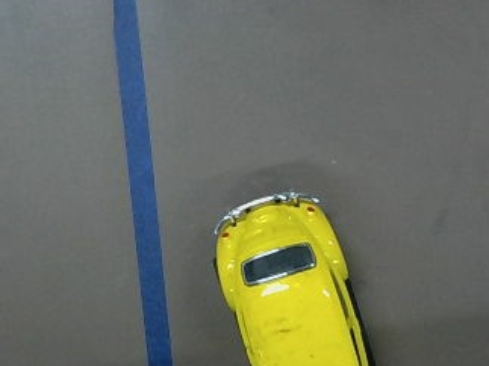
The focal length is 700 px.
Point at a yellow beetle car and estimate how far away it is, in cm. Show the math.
Location: (282, 269)
Endpoints: (248, 357), (361, 322)
Span in pixels = sqrt((361 - 248)**2 + (357 - 322)**2) = 118 px
Physical span ~ 4.3 cm
Depth = focal length * physical span / span in pixels = 700 * 4.3 / 118 = 25.5 cm
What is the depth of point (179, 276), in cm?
28.2
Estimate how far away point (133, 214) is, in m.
0.282
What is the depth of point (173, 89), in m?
0.276
